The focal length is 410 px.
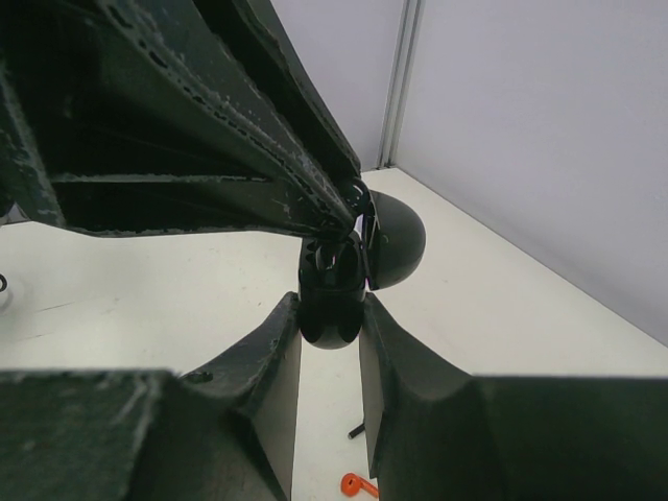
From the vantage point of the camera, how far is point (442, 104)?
76.5 cm

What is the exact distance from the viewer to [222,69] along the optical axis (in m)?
0.077

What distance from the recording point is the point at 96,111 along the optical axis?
87 millimetres

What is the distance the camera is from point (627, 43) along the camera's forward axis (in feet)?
1.599

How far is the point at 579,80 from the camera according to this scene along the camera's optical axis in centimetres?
54.3

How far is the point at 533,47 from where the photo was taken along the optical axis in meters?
0.588

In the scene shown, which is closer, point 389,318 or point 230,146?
point 230,146

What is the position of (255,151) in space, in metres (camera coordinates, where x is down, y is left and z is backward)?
(-0.024, 0.019, -0.095)

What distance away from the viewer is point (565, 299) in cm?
55.8

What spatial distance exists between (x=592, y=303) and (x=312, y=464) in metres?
0.446

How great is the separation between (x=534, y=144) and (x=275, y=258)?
16.97 inches

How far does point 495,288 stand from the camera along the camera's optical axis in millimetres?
559

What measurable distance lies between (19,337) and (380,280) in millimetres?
452

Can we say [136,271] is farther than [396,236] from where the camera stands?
Yes

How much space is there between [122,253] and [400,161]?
0.601 metres

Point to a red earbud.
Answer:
(361,483)

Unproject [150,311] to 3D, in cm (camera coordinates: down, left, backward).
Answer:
(6.6, 20.9, -45.7)

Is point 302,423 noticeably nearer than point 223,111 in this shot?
No
